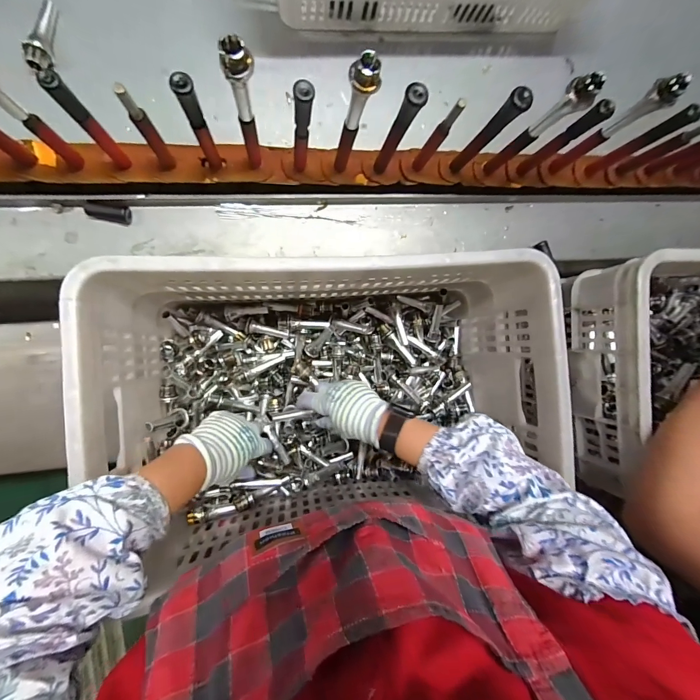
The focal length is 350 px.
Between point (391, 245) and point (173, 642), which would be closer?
point (173, 642)

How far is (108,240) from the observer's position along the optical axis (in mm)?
439

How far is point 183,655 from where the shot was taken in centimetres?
20.9

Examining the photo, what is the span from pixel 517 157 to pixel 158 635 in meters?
0.648

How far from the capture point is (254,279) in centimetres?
40.3

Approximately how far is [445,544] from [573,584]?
10.2 centimetres

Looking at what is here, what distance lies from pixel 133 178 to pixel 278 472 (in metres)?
0.436

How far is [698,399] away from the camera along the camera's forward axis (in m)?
0.406

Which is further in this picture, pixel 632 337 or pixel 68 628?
pixel 632 337

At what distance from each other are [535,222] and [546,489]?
0.458 meters

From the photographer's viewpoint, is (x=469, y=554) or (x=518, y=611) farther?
(x=469, y=554)

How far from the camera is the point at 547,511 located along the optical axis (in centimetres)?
34.2

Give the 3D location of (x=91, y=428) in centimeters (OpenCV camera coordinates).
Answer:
(-25.7, 7.8, 34.7)

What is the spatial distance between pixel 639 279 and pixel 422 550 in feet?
1.440

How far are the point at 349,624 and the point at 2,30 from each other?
85.6 centimetres

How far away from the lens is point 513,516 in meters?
0.358

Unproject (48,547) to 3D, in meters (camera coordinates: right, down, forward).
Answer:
(-0.218, 0.143, 0.253)

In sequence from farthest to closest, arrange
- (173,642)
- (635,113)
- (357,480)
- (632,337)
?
(357,480)
(632,337)
(635,113)
(173,642)

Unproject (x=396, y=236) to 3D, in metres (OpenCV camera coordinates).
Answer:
(0.065, -0.160, 0.495)

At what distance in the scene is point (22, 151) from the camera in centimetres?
38.5

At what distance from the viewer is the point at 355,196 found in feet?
1.566

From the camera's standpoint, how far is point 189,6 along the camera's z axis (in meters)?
0.528

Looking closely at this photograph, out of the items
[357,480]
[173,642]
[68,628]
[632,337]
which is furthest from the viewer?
[357,480]
